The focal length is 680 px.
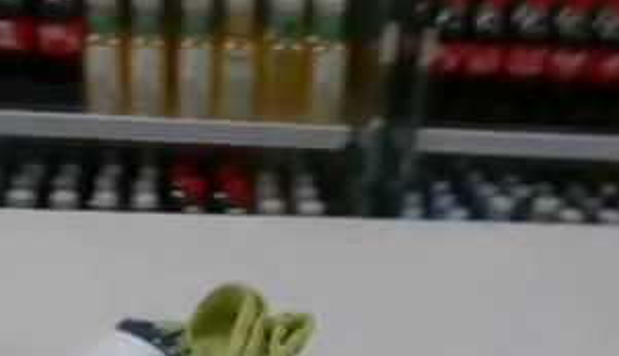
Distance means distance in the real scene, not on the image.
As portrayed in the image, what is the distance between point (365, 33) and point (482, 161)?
0.455 meters

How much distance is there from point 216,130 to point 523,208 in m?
0.598

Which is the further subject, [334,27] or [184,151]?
[184,151]

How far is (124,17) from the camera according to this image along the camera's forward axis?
107.9 centimetres

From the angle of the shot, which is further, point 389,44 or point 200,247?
point 389,44

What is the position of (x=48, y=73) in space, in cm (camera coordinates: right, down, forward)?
(-41.6, -16.6, 105.3)

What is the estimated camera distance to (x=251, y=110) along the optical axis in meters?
1.125

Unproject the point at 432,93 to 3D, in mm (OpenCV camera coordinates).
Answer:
(199, -137, 1173)

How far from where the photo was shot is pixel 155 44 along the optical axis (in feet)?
3.489

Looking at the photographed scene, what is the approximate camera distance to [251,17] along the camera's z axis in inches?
42.80

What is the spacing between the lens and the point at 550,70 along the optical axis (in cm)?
119.4

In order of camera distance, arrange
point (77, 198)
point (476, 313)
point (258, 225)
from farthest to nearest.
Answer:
point (77, 198)
point (258, 225)
point (476, 313)

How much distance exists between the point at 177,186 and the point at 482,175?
0.597 m

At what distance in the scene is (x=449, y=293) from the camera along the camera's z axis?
54.7 cm

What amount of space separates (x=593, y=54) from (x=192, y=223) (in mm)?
855

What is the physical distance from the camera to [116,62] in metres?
1.058

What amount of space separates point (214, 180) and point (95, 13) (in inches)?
13.55

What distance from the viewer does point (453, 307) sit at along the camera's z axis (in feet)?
1.733

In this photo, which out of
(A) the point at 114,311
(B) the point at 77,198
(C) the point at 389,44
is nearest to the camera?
(A) the point at 114,311

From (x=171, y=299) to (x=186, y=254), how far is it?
0.069m

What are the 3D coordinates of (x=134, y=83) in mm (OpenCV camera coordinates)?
(-282, -150, 1077)

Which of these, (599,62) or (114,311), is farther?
(599,62)

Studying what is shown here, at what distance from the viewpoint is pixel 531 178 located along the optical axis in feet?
4.685
